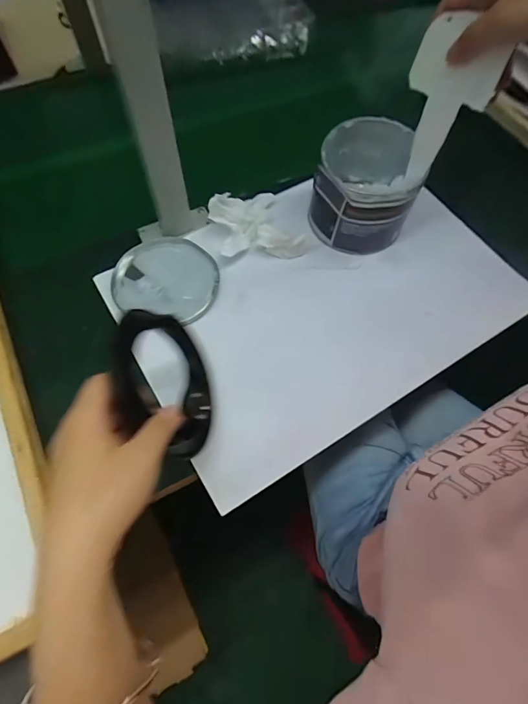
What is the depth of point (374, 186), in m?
0.444
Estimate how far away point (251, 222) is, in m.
0.494
